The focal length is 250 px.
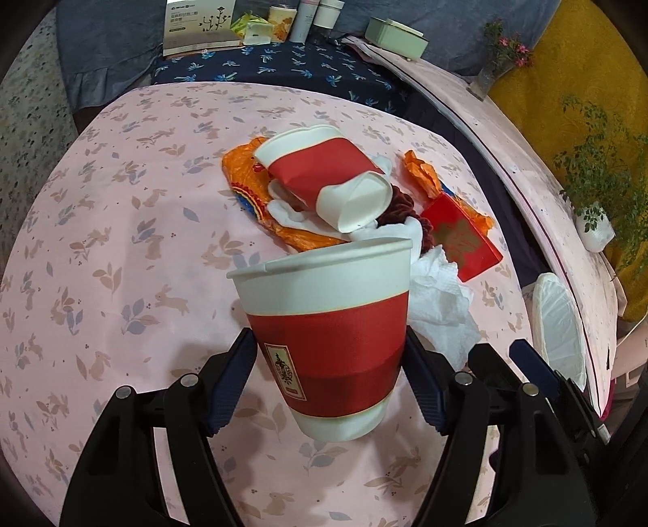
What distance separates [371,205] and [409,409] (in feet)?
0.530

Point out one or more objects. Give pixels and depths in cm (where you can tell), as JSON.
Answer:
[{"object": "orange wrapper", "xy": [247, 183], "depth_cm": 19.4}, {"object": "red box", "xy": [462, 239], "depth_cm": 22.7}, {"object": "red-banded paper cup", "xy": [328, 337], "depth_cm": 8.5}, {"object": "pink worktop", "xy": [101, 251]}]

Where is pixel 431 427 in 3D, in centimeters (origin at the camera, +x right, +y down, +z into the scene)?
(9.0, 13.9, 16.4)

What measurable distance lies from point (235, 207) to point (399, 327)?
170 mm

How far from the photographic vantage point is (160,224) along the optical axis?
177 mm

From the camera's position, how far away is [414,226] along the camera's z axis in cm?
18.0

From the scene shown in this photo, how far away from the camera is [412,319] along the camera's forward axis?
17.0 cm

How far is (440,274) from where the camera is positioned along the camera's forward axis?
0.635ft

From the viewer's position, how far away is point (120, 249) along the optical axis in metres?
0.157

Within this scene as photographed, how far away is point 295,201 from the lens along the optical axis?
7.29 inches

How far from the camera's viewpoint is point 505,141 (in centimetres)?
53.8

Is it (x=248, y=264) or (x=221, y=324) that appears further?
(x=248, y=264)

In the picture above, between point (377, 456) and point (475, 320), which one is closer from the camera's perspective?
point (377, 456)

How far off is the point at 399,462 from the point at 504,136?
86.7 centimetres

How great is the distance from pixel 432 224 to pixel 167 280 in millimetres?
253

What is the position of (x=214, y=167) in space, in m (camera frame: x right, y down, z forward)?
(-0.109, -0.095, 0.217)

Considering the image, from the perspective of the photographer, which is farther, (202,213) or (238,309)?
(202,213)

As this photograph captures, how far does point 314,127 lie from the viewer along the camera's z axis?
0.182 m
